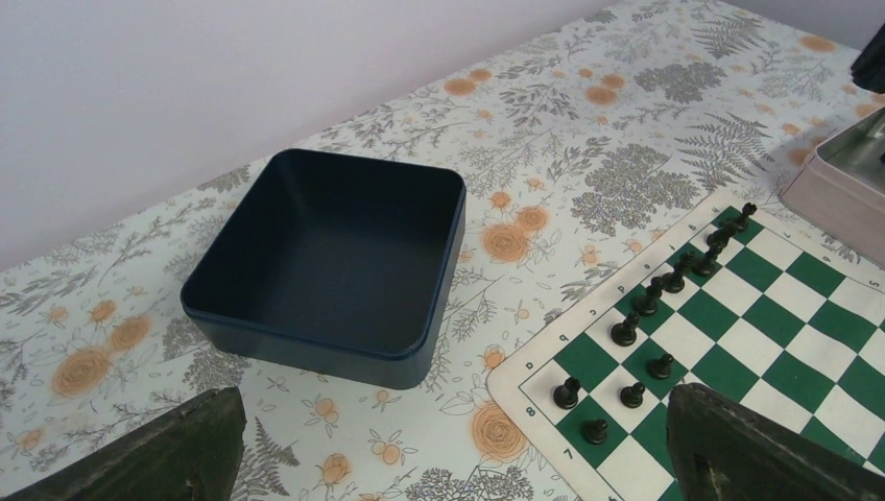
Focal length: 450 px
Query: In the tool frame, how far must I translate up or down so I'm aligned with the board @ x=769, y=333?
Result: down 142 mm
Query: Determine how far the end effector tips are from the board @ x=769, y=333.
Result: 373 mm
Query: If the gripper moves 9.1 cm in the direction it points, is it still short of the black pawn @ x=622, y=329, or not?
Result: yep
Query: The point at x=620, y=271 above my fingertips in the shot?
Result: yep
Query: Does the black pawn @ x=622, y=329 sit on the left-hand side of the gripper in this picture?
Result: nope
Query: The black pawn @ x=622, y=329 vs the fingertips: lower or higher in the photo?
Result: higher
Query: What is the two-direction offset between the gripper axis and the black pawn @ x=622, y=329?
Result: right 135 mm / down 135 mm
